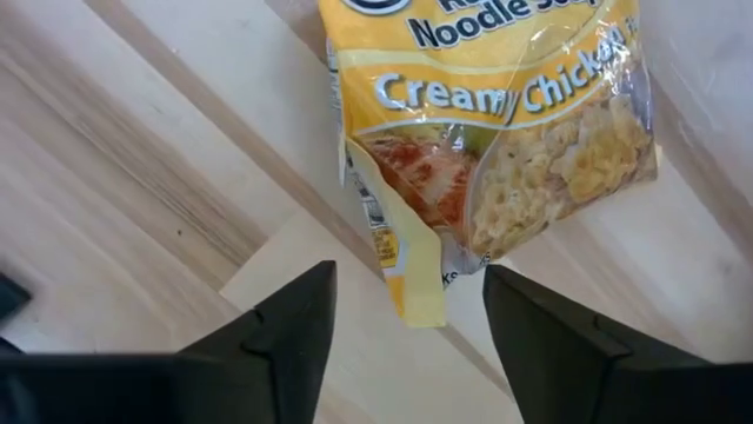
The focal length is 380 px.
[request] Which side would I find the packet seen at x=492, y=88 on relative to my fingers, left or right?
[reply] Right, I think.
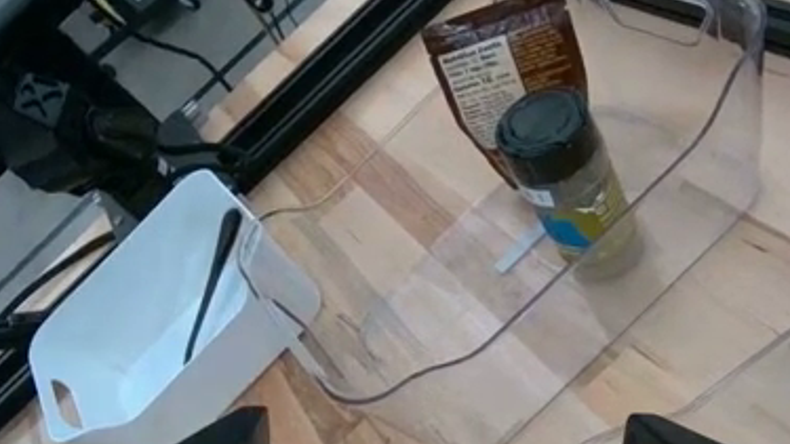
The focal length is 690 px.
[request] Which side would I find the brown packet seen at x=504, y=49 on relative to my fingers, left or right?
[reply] Right, I think.
